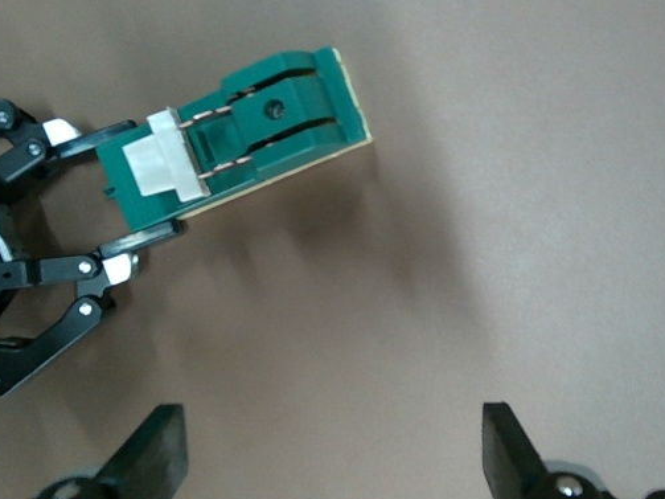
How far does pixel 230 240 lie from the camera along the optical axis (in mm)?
268

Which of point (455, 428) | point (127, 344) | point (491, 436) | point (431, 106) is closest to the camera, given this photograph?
point (491, 436)

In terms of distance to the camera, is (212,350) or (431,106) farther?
(212,350)

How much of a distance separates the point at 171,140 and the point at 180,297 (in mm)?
95

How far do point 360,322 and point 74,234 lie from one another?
16.0 cm

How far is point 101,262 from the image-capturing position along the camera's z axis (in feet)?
0.81

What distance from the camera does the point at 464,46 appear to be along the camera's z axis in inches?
9.22

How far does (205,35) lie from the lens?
255 millimetres

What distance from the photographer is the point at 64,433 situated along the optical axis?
0.991 feet

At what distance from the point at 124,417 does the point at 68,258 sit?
0.342 feet

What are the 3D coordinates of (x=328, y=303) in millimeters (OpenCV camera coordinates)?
(-2, 28, 264)

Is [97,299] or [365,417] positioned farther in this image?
[365,417]

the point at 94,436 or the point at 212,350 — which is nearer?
the point at 212,350

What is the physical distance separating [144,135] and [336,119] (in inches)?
3.49

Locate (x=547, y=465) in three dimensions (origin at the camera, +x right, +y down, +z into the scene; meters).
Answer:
(0.110, 0.110, 0.256)

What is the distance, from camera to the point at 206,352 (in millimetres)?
280

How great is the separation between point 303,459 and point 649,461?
0.582 feet

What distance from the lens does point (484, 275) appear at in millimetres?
248

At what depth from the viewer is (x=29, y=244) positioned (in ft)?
0.94

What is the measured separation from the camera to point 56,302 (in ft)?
0.95

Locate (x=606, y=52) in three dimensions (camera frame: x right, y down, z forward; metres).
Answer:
(0.126, -0.091, 0.224)

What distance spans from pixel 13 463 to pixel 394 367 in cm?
23.1

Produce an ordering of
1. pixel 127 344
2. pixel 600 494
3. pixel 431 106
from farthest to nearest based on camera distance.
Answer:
pixel 127 344 > pixel 431 106 > pixel 600 494
